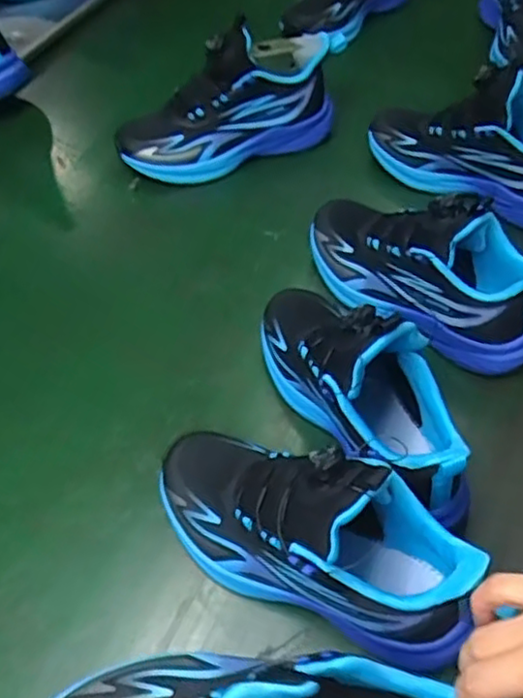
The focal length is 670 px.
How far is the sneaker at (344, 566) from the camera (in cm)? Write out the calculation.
Edge pixels: (159, 471), (471, 615)
True size across the line of sight ≈ 22.1 cm
Apparent size = √((471 - 159)² + (615 - 471)²) = 344 px
Depth = focal length · true size / apparent size = 670 · 22.1 / 344 = 43.0 cm
